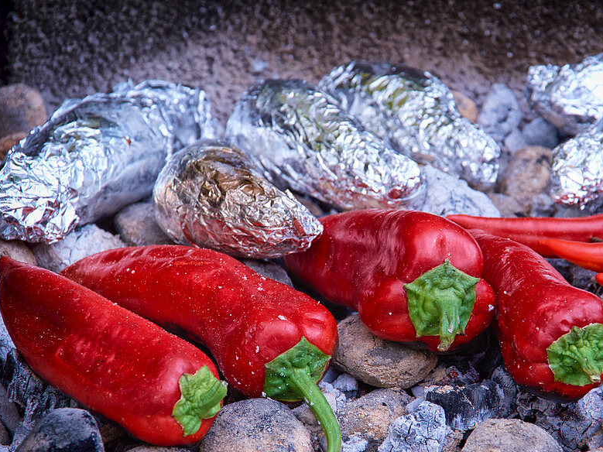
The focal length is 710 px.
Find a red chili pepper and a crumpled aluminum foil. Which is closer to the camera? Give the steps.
Red chili pepper: at (226, 319), depth ≈ 32.5 cm
Crumpled aluminum foil: at (90, 159), depth ≈ 40.0 cm
Compare the depths: 32.5 < 40.0
Closer: red chili pepper
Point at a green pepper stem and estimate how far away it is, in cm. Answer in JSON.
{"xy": [304, 387], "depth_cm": 30.9}
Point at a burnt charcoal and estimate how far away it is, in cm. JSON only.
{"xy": [412, 443], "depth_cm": 30.3}
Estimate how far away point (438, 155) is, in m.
0.472
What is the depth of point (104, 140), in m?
0.411
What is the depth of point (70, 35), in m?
0.538
